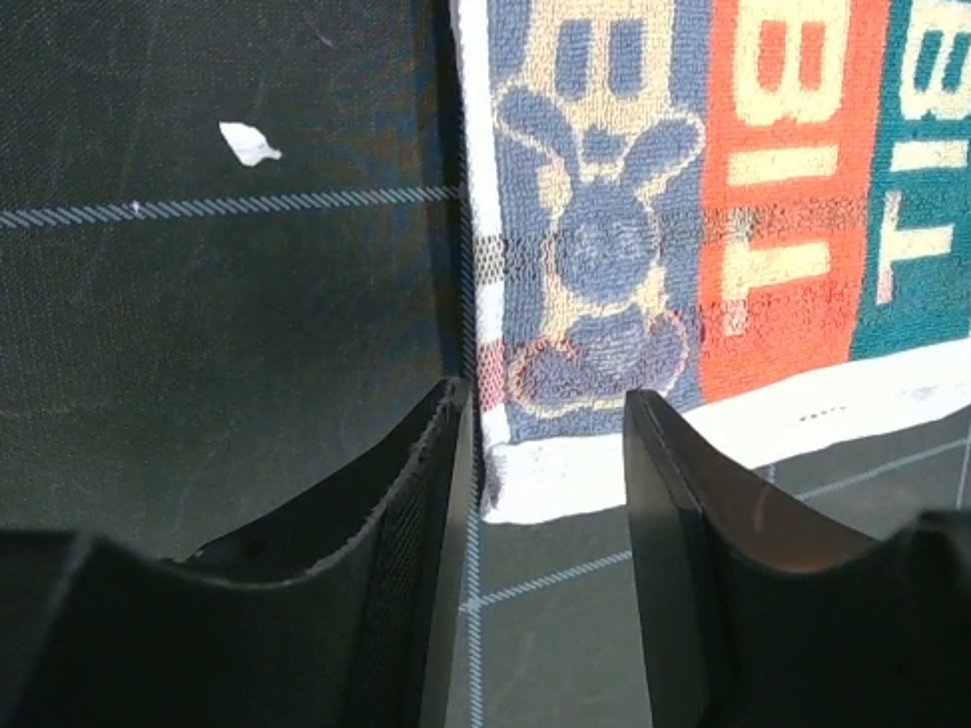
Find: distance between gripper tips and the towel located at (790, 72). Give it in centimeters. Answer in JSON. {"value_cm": 11.6}
